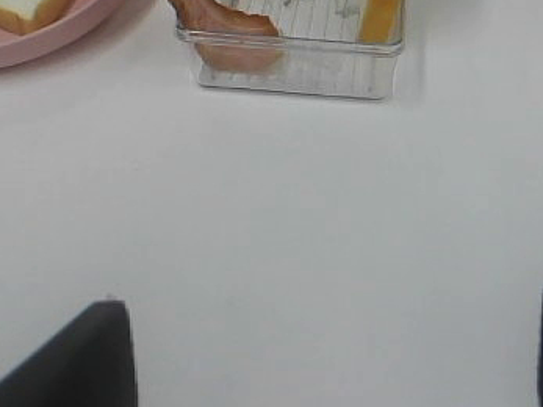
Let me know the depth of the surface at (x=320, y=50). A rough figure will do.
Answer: Approximately 43 cm
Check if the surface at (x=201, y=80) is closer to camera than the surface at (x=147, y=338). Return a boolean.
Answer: False
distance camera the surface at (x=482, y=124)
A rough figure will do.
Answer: Approximately 45 cm
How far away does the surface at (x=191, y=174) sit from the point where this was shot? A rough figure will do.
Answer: Approximately 44 cm
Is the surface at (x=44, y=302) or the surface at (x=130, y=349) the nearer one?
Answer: The surface at (x=130, y=349)
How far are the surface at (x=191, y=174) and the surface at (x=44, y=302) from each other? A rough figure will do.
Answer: Approximately 10 cm
